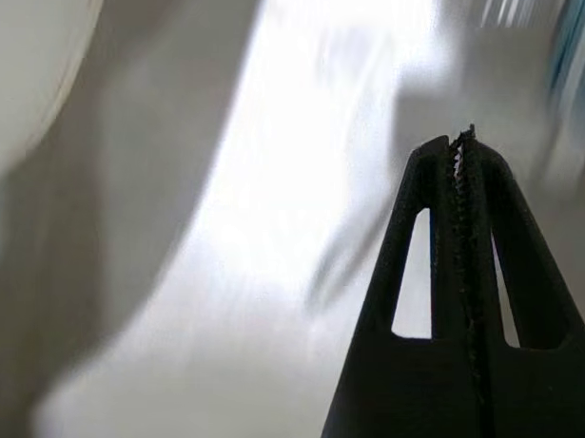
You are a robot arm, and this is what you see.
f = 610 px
Relative to the camera, the spot at pixel 186,330 is deeper than the spot at pixel 179,116 by 7 centimeters.
The camera's distance to the spot at pixel 358,99 comes out to 35 centimeters.
The spot at pixel 283,400 appears at a camera distance of 45 centimeters.
